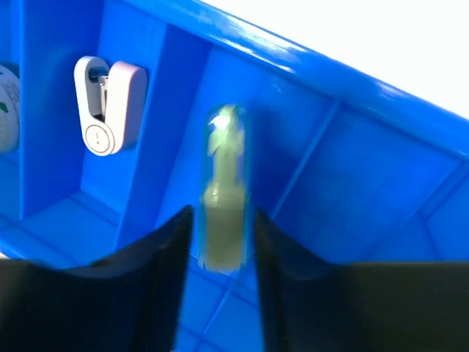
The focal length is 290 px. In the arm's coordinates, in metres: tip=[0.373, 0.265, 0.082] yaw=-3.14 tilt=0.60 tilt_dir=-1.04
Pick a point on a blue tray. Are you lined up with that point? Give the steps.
Blue tray: pixel (360, 166)
Where the gripper would land if it went straight down: (222, 212)
Gap right in the image ≈ 0.068 m
Gap up in the image ≈ 0.013 m
Image right, in the arm's axes = (cos(yaw), sin(yaw)) = (cos(-3.14), sin(-3.14)) = (-1.000, -0.002)
Image up, in the arm's axes = (-sin(yaw), cos(yaw)) = (0.002, -1.000)
Move = gap right · image right + gap up · image up = 0.068 · (-1.000, -0.002) + 0.013 · (0.002, -1.000) = (-0.068, -0.013) m
Target = tip + move = (0.373, 0.265) + (-0.068, -0.013) = (0.305, 0.252) m
Length of the move = √((-0.068)² + (-0.013)²) = 0.069 m
Lined up (within 0.02 m)? 0.069 ≥ 0.02, so no
